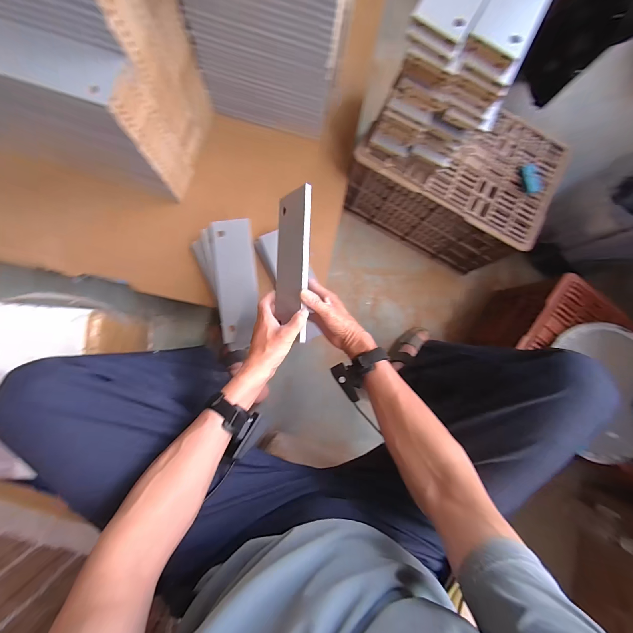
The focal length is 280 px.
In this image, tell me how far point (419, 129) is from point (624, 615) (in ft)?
3.973

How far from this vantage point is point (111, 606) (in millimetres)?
235

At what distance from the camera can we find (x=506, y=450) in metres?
0.379

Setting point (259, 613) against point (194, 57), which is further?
point (194, 57)

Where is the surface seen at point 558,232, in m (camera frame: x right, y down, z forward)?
(0.676, -0.235, 0.786)

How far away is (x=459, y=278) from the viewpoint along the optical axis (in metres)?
0.859

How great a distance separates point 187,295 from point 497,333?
840 millimetres

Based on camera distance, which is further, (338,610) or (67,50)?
(67,50)

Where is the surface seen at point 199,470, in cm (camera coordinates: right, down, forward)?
(-14.3, 18.8, 34.4)

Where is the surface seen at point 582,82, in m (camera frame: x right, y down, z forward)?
(0.888, -0.784, 0.942)

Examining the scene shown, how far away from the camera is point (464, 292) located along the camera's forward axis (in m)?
0.863

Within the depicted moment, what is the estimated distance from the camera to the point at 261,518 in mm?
411

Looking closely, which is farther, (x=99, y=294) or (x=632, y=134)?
(x=632, y=134)

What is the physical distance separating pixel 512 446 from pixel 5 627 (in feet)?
2.616

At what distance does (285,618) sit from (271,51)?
82.5cm

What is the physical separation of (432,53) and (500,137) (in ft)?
1.115

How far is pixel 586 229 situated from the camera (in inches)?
27.86

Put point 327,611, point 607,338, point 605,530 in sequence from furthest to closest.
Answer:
point 605,530, point 607,338, point 327,611

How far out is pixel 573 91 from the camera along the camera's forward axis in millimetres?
965

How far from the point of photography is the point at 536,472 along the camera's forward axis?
14.62 inches

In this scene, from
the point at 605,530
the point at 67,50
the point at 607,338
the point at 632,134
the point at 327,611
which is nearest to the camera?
the point at 327,611

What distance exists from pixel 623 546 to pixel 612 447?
1.040 feet

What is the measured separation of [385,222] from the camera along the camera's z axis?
0.828 meters
